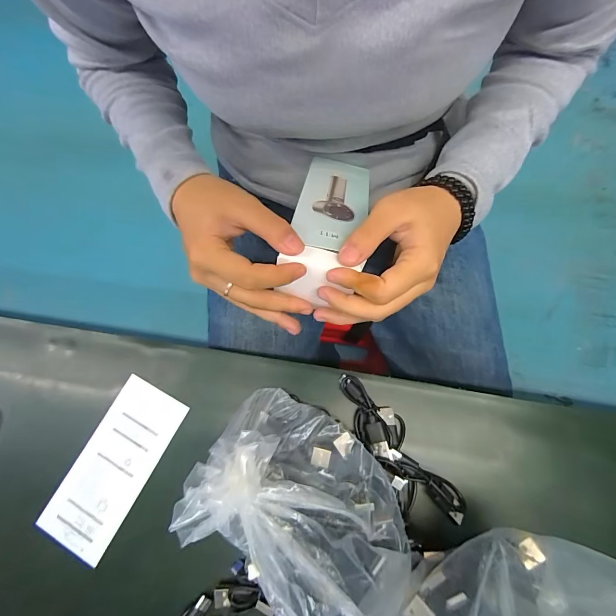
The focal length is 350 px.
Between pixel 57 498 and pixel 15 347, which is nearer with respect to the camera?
pixel 57 498

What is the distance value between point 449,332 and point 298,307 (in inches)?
11.00

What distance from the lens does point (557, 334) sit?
39.23 inches

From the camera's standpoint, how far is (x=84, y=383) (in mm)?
276

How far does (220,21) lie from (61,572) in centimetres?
37.0

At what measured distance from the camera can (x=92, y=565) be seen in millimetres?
241

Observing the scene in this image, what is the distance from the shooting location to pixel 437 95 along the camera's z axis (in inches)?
9.48

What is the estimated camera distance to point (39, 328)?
0.939 ft

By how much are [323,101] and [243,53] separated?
0.059 m

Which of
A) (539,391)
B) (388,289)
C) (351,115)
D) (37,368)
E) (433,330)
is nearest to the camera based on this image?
(388,289)

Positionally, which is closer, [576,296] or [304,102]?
[304,102]

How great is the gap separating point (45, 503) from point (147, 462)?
0.078m

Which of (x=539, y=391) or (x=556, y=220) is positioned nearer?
(x=539, y=391)

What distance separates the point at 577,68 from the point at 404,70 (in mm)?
180

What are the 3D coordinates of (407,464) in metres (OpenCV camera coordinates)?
(0.066, 0.105, 0.232)

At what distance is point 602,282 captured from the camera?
102.4 centimetres

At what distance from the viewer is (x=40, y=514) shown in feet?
0.818

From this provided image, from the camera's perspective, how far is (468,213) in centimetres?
26.5

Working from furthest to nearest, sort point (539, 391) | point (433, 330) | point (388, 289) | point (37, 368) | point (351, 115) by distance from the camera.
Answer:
point (539, 391), point (433, 330), point (37, 368), point (351, 115), point (388, 289)

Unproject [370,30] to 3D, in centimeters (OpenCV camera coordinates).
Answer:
(3.5, -15.7, 19.5)

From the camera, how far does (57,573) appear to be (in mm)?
241

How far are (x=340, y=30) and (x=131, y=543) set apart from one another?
0.358m

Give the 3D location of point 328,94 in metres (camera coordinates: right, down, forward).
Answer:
(0.014, -0.143, 0.232)
